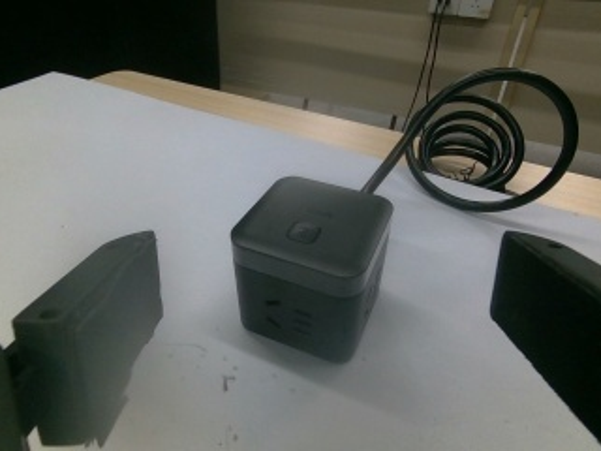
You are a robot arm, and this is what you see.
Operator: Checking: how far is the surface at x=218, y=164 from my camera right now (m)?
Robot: 0.329
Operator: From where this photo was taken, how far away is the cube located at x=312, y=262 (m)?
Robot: 0.158
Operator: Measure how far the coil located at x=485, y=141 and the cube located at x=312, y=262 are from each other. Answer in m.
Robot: 0.251
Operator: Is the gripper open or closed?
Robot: It is open.
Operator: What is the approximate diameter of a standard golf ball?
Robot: A standard golf ball is approximately 43 millimetres in diameter.
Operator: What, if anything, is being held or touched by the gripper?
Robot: The gripper does not appear to be holding or touching anything.
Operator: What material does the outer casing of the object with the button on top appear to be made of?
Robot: The outer casing appears to be made of plastic.
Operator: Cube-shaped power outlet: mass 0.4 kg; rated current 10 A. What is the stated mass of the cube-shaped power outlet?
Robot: The stated mass of the cube-shaped power outlet is 0.4 kg.
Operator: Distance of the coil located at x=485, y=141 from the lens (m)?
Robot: 0.342
